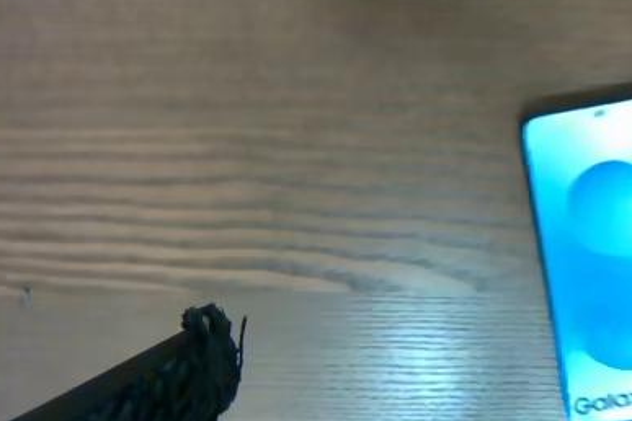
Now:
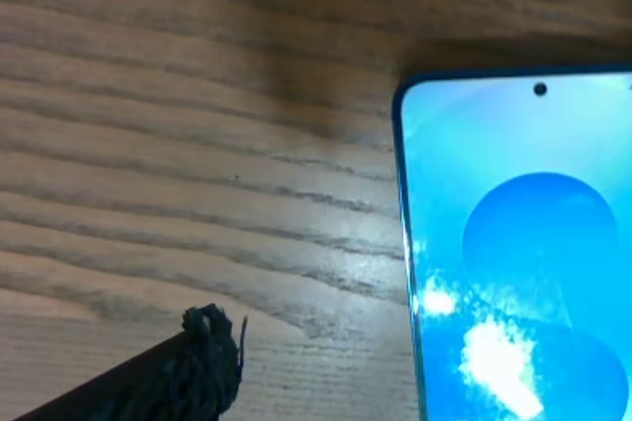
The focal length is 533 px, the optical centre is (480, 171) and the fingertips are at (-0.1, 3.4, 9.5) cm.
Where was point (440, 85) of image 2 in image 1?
[543, 118]
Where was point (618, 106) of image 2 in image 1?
out of view
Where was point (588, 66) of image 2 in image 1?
[623, 96]
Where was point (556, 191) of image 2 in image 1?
[616, 171]
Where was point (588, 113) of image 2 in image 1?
[628, 123]
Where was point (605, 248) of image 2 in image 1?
out of view
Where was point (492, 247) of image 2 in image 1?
[585, 210]
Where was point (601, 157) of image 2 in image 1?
out of view
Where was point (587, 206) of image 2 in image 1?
out of view
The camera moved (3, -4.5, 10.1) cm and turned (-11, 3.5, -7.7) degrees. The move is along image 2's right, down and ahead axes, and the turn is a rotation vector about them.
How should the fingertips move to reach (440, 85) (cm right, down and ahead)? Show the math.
Same point in image 1: (543, 118)
Lens distortion: small
Without the rotation = (543, 118) rotated by (11, -3.5, 7.7) degrees = (526, 19)
Parallax in x = 526 − 440 = 86 px
Pixels from centre = 526 − 480 = 46 px
Depth = (focal length × move right − pixels from centre × move ahead) / parallax = (533 × 3 − 46 × 10.1) / 86 = (1599 − 464.6) / 86 = 1134.4 / 86 = 13.2 cm
Right of the camera = (x − centre x) × depth / focal length = (440 − 480) × 13.2 / 533 = -1.0 cm
Down from the camera = (y − centre y) × depth / focal length = (85 − 171) × 13.2 / 533 = -2.1 cm
From the fingertips = (right, down, depth) − fingertips = (-1.0, -2.1, 13.2) − (-0.1, 3.4, 9.5) = (-0.9, -5.5, 3.7) cm
Between the fingers? no
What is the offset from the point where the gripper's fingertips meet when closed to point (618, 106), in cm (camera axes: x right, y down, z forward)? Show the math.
Same point in image 1: out of view, so can't triangulate
Estimated depth ≈ 13.5 cm
Right of the camera = (x − centre x) × depth / focal length = (618 − 480) × 13.5 / 533 = 3.5 cm
Down from the camera = (y − centre y) × depth / focal length = (106 − 171) × 13.5 / 533 = -1.6 cm
From the fingertips = (right, down, depth) − fingertips = (3.5, -1.6, 13.5) − (-0.1, 3.4, 9.5) = (3.6, -5.0, 4.0) cm
Between the fingers? no
